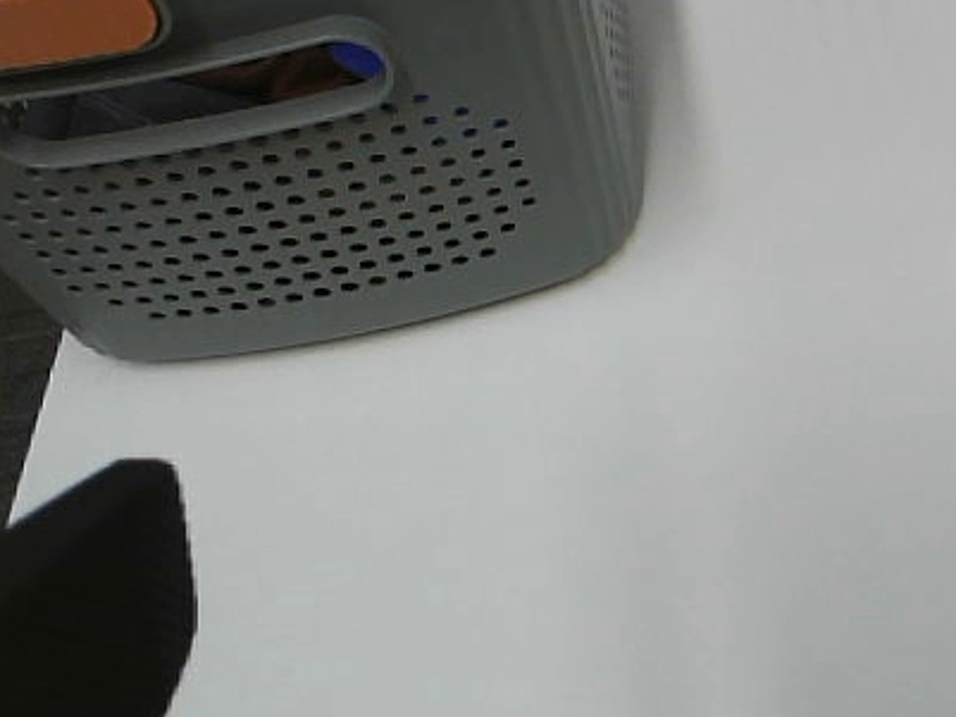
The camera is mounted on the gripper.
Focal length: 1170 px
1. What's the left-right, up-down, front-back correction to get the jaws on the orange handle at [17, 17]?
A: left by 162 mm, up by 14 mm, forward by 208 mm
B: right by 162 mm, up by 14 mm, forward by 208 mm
A: left by 162 mm, up by 14 mm, forward by 208 mm
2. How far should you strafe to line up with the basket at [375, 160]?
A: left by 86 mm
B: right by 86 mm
A: left by 86 mm
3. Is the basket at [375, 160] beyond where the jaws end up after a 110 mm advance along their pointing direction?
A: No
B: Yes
B: Yes
